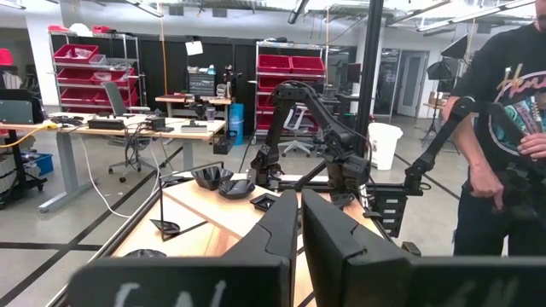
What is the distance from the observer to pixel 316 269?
3.26 inches

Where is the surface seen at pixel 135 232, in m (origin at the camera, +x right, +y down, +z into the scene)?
(-0.388, 0.211, 0.760)

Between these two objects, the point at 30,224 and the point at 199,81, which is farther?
the point at 199,81

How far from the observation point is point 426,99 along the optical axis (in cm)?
523.8

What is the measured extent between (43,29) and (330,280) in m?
6.281

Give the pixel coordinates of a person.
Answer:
[496,72]

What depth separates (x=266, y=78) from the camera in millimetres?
4623

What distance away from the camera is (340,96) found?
443.1 centimetres

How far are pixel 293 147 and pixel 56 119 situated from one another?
10.104 feet

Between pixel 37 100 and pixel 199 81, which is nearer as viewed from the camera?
pixel 37 100

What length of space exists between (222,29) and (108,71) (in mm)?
2011

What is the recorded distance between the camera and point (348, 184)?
86.5 cm

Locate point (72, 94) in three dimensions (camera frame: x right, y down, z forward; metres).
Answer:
(-3.248, -0.993, 4.368)

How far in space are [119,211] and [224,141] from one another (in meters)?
1.171

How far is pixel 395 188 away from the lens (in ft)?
3.650

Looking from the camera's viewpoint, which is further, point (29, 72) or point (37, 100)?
point (29, 72)

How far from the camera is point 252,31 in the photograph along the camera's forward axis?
4932 mm

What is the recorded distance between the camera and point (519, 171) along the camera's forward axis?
77.8cm
